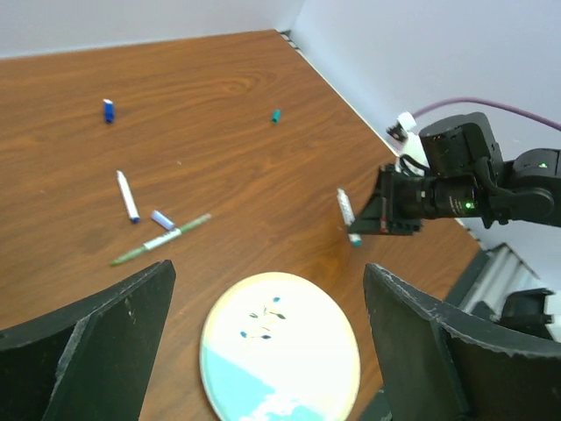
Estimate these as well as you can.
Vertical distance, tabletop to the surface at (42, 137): 0 mm
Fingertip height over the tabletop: 296 mm
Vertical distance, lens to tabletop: 425 mm
